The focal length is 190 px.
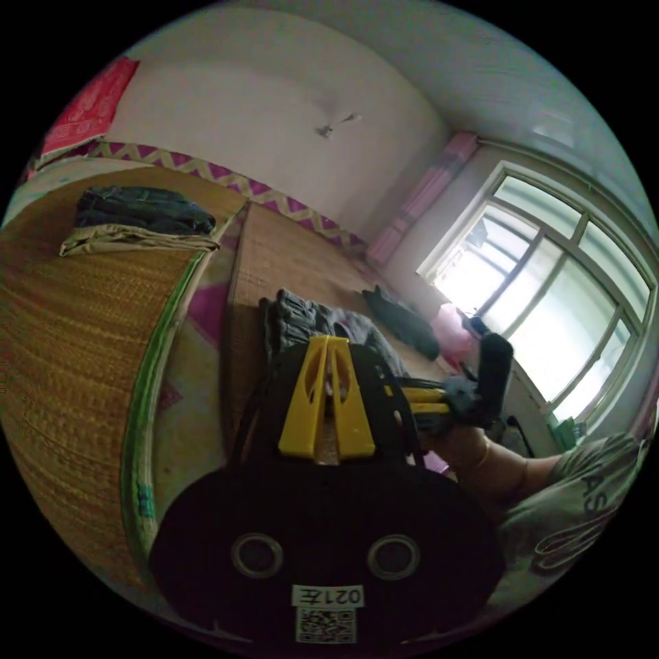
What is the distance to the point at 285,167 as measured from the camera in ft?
5.04

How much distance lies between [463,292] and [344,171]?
1912 millimetres

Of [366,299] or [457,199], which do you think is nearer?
[366,299]

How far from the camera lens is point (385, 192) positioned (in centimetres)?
202.2

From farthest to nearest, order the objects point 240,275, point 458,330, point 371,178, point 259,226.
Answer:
point 371,178, point 458,330, point 259,226, point 240,275

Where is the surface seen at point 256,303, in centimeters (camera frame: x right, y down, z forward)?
(-19.7, -8.3, 48.4)

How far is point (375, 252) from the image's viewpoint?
7.575 ft

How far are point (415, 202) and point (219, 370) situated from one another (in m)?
2.62

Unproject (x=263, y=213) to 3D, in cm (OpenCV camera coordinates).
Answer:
(-56.8, -102.8, 139.1)

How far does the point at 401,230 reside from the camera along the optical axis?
210.7 centimetres

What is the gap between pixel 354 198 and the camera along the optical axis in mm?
1994

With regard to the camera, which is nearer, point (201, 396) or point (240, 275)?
point (201, 396)

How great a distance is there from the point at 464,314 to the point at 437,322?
2.048 ft

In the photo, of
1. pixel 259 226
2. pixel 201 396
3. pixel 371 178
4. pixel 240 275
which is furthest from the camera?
pixel 371 178

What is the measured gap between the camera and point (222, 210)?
0.86 meters

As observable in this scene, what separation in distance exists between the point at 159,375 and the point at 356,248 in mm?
2658

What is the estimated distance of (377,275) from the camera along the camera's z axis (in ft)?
7.18

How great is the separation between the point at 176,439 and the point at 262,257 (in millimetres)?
700

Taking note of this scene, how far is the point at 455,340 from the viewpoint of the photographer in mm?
1377

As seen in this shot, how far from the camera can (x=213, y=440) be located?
22.6cm

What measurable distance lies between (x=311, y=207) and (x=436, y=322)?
5.938ft

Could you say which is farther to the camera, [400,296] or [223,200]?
[400,296]

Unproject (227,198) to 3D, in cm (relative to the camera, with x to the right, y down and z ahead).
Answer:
(-77.6, -102.0, 111.5)
